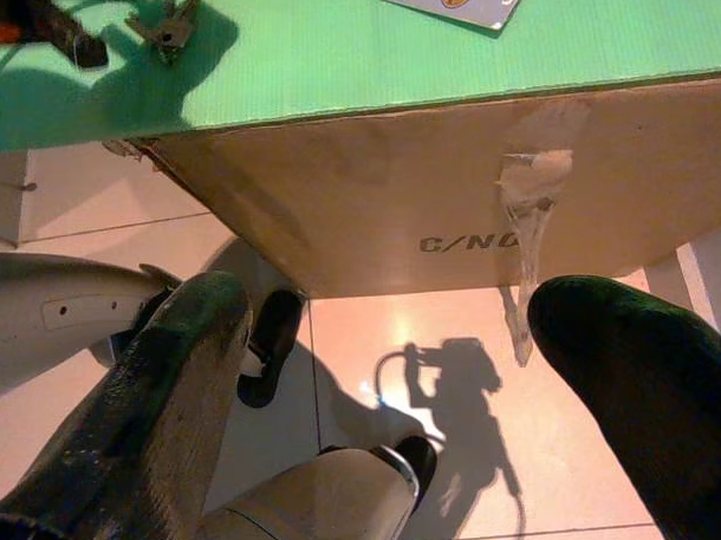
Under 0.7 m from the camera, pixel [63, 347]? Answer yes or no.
yes
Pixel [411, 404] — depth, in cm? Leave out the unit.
69.7
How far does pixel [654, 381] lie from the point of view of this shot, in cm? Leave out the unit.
6.9
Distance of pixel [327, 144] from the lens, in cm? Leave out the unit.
31.6
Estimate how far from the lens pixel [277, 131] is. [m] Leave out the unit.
0.298
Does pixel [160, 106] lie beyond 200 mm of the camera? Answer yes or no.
yes
